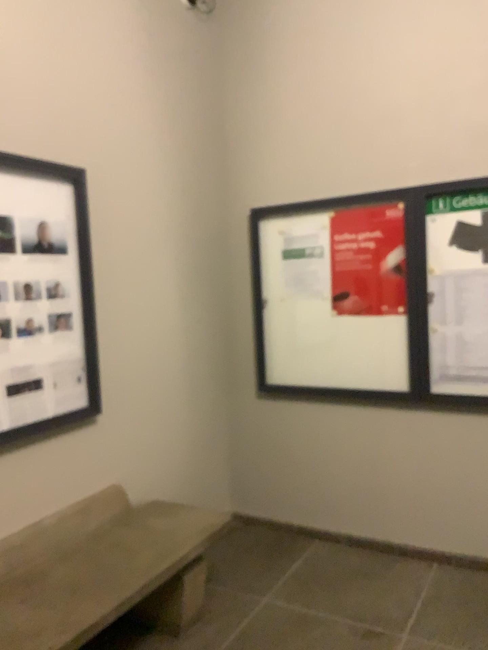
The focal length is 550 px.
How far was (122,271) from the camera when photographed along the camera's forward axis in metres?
2.79

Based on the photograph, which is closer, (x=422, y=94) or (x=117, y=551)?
(x=117, y=551)

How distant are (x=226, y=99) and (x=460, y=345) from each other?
2.03m

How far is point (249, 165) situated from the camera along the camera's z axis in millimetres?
3361

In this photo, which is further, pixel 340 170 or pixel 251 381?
pixel 251 381

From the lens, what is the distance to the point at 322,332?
10.5 feet

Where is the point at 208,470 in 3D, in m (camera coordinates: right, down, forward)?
(-0.22, 0.96, 3.48)

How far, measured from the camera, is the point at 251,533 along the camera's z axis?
3342 mm

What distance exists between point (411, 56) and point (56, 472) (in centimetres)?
267

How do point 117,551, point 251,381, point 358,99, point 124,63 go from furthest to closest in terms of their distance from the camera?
1. point 251,381
2. point 358,99
3. point 124,63
4. point 117,551

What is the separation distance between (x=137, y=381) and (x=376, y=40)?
2.20 meters

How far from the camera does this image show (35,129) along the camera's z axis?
231cm

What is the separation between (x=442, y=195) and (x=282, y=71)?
1.20m

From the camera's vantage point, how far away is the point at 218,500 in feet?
11.6

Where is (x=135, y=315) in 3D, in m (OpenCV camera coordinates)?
(-0.57, -0.02, 2.87)

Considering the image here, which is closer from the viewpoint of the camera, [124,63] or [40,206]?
[40,206]

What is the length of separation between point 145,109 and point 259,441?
2.07 metres

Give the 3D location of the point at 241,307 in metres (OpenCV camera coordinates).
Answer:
(-0.01, -0.07, 3.42)

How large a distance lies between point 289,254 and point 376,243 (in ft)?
1.71

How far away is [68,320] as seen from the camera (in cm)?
246

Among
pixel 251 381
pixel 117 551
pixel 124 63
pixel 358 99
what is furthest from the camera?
pixel 251 381

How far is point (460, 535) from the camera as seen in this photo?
9.43ft

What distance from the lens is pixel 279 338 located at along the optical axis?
333cm
